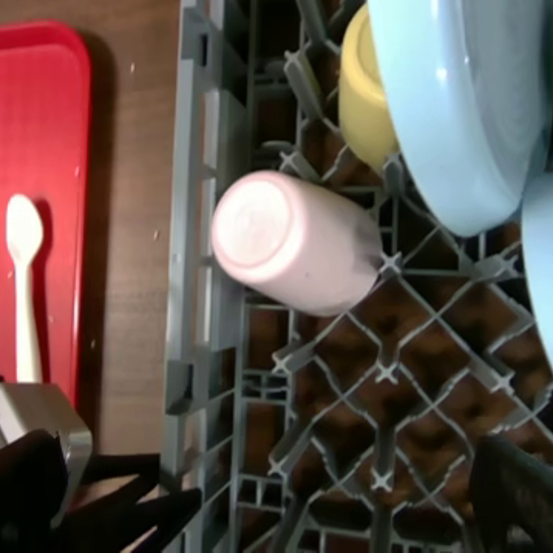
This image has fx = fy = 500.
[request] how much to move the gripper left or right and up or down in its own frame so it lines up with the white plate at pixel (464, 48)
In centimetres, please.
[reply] The sideways and vertical offset from the gripper's axis to the white plate at pixel (464, 48) is 6.3 centimetres to the right and 7.0 centimetres up.
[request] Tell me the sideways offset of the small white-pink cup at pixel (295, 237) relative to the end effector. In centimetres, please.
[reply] Compared with the fingertips, the small white-pink cup at pixel (295, 237) sits off to the side by 1.5 centimetres to the right.
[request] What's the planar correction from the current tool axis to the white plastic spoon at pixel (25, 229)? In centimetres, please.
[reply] The sideways and vertical offset from the gripper's axis to the white plastic spoon at pixel (25, 229) is 19.0 centimetres to the left and 6.2 centimetres down.
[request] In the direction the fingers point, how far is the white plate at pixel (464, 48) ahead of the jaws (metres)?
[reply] The along-axis distance from the fingertips to the white plate at pixel (464, 48) works out to 0.102 metres.
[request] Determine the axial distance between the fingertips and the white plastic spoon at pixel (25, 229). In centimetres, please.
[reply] The approach-axis offset between the TCP and the white plastic spoon at pixel (25, 229) is 30.2 centimetres.
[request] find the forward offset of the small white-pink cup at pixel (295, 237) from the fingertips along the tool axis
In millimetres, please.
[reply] The small white-pink cup at pixel (295, 237) lies ahead of the gripper tips, along the gripper axis, by 151 millimetres.
